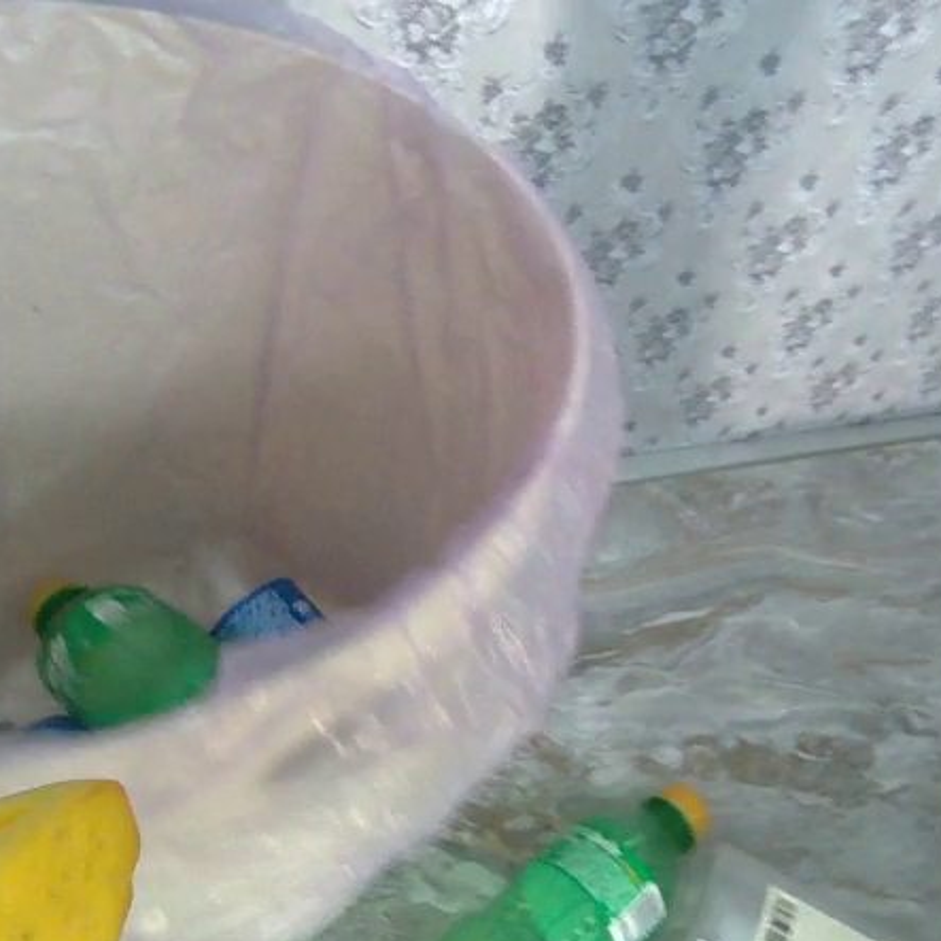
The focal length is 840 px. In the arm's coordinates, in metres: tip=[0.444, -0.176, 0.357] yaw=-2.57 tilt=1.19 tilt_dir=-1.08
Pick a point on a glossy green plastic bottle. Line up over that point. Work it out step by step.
Glossy green plastic bottle: pixel (559, 935)
Spot straight below the gripper: below the picture
Error right in the picture ≈ 0.062 m
Error up in the picture ≈ 0.063 m
Picture right, in the arm's axes = (cos(yaw), sin(yaw)) = (cos(-2.57), sin(-2.57)) = (-0.841, -0.541)
Picture up, in the arm's axes = (-sin(yaw), cos(yaw)) = (0.541, -0.841)
Move = error right × picture right + error up × picture up = 0.062 × (-0.841, -0.541) + 0.063 × (0.541, -0.841) = (-0.018, -0.087) m
Target = tip + move = (0.444, -0.176) + (-0.018, -0.087) = (0.426, -0.263) m
Distance to move = √((-0.018)² + (-0.087)²) = 0.089 m
Lined up already (within 0.02 m)? 0.089 ≥ 0.02, so no
